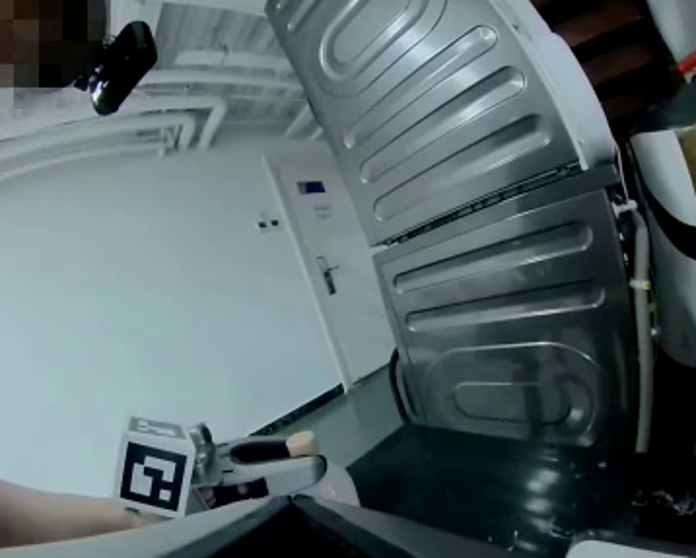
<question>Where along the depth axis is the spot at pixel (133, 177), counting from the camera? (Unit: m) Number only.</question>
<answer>1.681</answer>
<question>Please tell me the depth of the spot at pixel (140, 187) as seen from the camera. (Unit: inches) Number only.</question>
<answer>67.0</answer>
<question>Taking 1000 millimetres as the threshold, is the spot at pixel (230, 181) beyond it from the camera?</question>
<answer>yes</answer>
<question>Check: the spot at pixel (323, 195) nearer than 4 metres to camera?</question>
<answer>yes</answer>
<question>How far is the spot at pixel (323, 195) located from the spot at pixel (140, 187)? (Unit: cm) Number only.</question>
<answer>153.3</answer>
